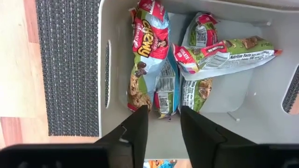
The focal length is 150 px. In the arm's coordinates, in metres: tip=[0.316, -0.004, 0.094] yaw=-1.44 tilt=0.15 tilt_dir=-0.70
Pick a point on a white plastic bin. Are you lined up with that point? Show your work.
White plastic bin: at (268, 126)
Spot straight below the gripper: (154, 89)
Gap right in the picture ≈ 0.129 m
Gap up in the picture ≈ -0.043 m
Picture right, in the arm's axes = (cos(yaw), sin(yaw)) = (cos(-1.44), sin(-1.44)) = (0.130, -0.991)
Picture up, in the arm's axes = (-sin(yaw), cos(yaw)) = (0.991, 0.130)
Move = gap right * picture right + gap up * picture up = 0.129 * (0.130, -0.991) + (-0.043) * (0.991, 0.130) = (-0.026, -0.133) m
Goal = tip + move = (0.316, -0.004) + (-0.026, -0.133) = (0.290, -0.137) m
Length of the move = sqrt((-0.026)^2 + (-0.133)^2) = 0.136 m
Lined up (within 0.02 m)? 0.136 >= 0.02, so no
